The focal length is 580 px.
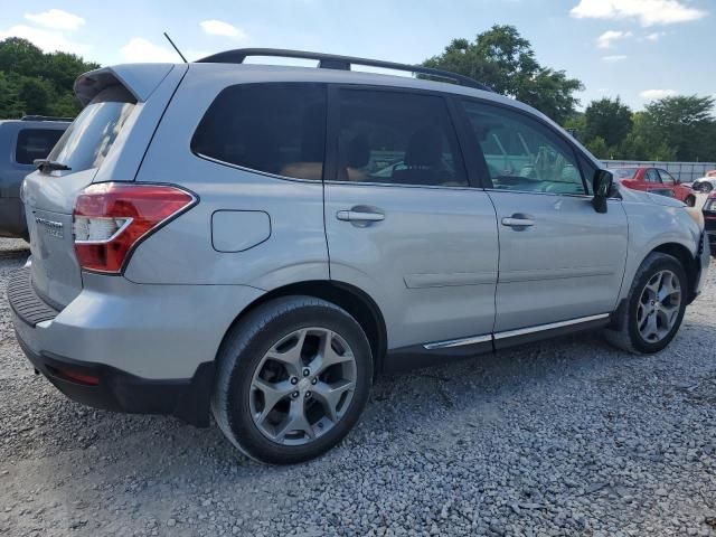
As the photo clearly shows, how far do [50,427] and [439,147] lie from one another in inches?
103

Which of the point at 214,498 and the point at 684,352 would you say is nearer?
the point at 214,498

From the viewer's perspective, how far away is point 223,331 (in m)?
2.44

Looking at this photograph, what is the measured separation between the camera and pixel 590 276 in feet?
12.4

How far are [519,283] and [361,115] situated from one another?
1.35m

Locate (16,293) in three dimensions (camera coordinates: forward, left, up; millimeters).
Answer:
(2951, 1741, -128)

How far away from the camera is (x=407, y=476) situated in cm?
269

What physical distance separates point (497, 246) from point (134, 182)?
1922 mm

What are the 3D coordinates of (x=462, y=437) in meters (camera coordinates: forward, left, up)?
(3.06, -0.55, -0.90)

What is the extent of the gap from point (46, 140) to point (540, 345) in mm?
6897

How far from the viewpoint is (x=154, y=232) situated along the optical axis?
228 cm

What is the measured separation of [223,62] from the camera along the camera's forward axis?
281cm

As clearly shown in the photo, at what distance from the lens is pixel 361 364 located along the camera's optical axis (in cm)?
287

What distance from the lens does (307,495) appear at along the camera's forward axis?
2549 mm

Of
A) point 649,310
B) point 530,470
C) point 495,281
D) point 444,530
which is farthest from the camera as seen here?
point 649,310

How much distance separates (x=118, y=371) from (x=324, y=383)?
97cm

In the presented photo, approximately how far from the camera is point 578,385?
3787mm

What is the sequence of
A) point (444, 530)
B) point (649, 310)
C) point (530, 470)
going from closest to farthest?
point (444, 530) < point (530, 470) < point (649, 310)

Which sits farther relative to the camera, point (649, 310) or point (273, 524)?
point (649, 310)

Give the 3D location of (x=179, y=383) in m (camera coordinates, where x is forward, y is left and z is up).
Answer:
(2.41, 0.74, -0.48)

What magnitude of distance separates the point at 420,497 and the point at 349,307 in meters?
0.96

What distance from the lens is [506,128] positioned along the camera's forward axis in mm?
3598
